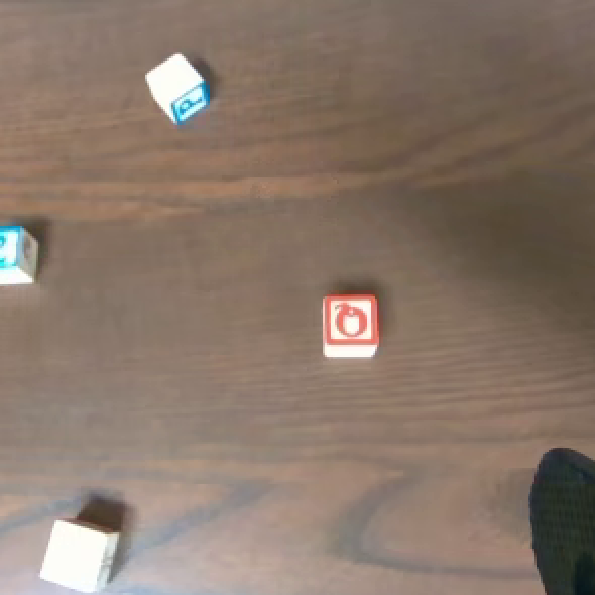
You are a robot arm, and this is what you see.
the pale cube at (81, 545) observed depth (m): 0.356
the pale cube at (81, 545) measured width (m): 0.035
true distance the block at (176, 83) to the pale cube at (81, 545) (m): 0.297
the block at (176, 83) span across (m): 0.035
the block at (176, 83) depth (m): 0.451
